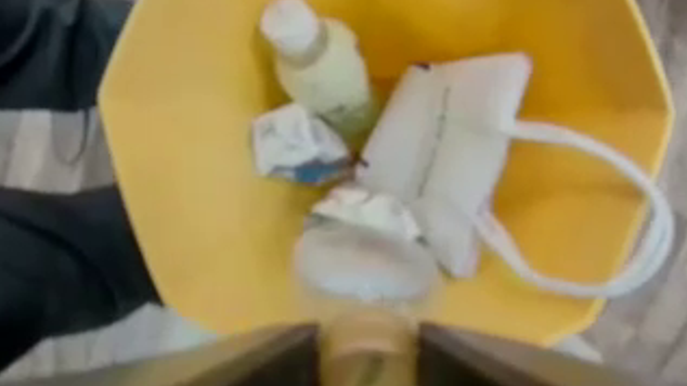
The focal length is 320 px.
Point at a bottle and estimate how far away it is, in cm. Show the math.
Position in the image: (319, 63)
Edge pixels: (294, 101), (348, 30)
Size in pixels = √((348 - 294)² + (101 - 30)²) = 89 px
Actual size ≈ 5.6 cm
Distance from the camera = focal length × actual size / size in pixels = 320 × 5.6 / 89 = 20.1 cm
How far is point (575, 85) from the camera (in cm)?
14.7
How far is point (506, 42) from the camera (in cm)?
18.2
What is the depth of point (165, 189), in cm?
12.9
